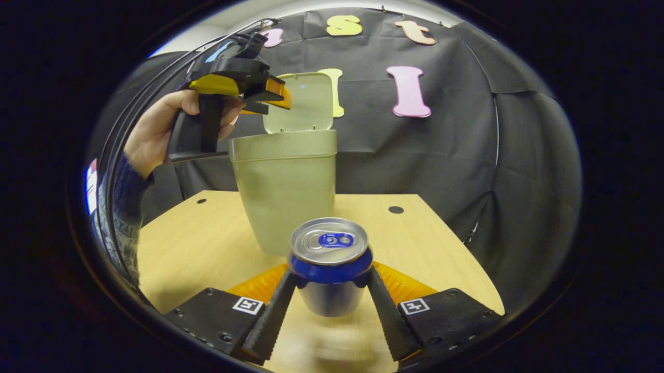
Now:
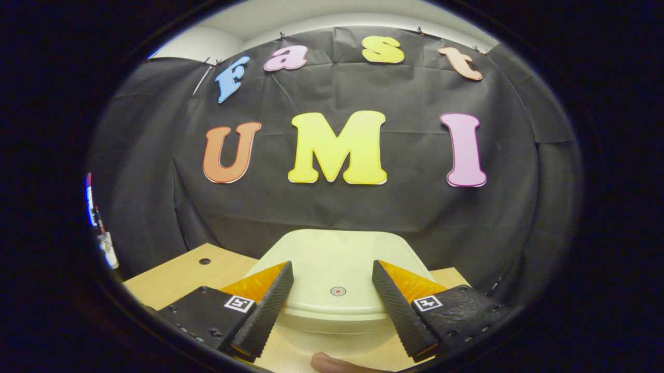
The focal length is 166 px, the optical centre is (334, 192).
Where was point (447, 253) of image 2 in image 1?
[407, 176]
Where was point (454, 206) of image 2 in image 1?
[404, 133]
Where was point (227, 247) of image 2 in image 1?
[221, 189]
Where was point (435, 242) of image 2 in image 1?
[392, 164]
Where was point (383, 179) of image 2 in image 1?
[341, 113]
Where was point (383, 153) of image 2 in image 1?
[340, 95]
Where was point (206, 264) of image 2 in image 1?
[203, 203]
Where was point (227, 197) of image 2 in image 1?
[218, 145]
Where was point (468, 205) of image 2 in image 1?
[418, 133]
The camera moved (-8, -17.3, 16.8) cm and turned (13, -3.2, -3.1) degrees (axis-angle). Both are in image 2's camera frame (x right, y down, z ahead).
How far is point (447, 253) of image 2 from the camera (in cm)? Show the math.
Same point in image 1: (407, 176)
Lens distortion: too large to triangulate
Depth ≈ 48.3 cm
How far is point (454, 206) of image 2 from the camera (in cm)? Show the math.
Same point in image 1: (404, 133)
Lens distortion: too large to triangulate
Depth ≈ 45.5 cm
